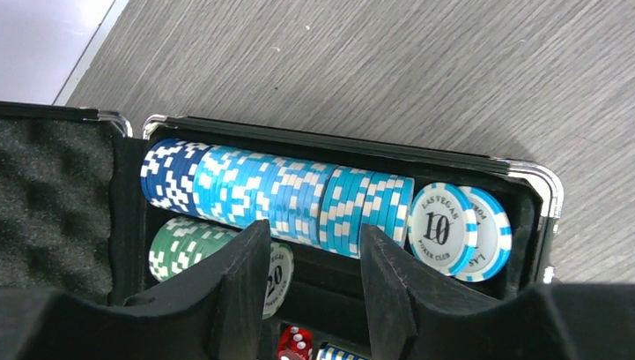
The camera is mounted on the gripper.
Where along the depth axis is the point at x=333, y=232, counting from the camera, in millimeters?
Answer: 159 mm.
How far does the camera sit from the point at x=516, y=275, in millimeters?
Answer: 140 mm.
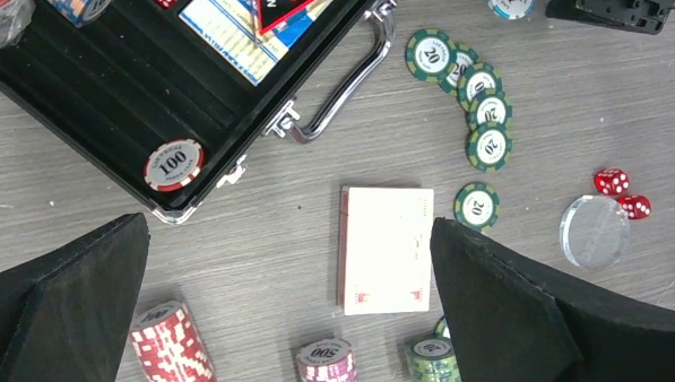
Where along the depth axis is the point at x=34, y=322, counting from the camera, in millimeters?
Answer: 83 mm.
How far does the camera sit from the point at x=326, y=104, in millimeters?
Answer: 348 mm.
